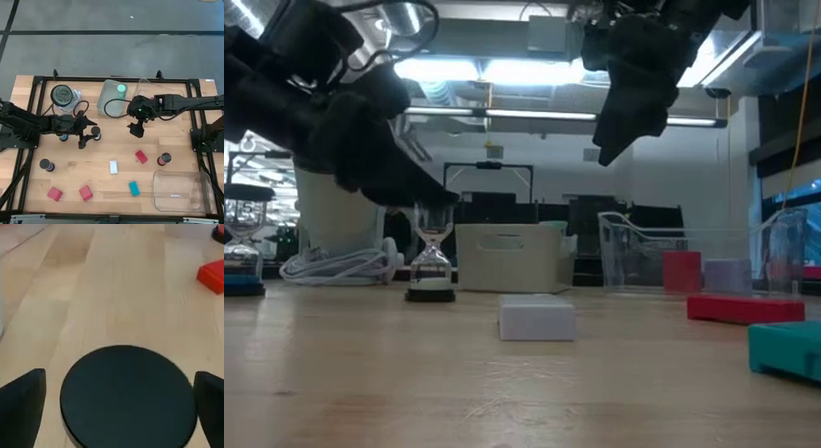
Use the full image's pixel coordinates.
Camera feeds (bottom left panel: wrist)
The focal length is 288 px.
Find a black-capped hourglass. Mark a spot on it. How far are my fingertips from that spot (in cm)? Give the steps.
Where the fingertips would meet: at (118, 382), depth ≈ 11.0 cm
Black-capped hourglass: at (126, 404), depth ≈ 9.4 cm
Ahead = object depth − fingertip depth = 9.4 − 11.0 = -1.6 cm
Right of the fingertips ≈ 0.1 cm
Down from the fingertips ≈ 0.5 cm
Distance = √(ahead² + right² + down²) = √((-1.6)² + 0.1² + 0.5²) = 1.7 cm
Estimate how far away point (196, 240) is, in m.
0.380
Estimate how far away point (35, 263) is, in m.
0.327
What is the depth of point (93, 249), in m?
0.354
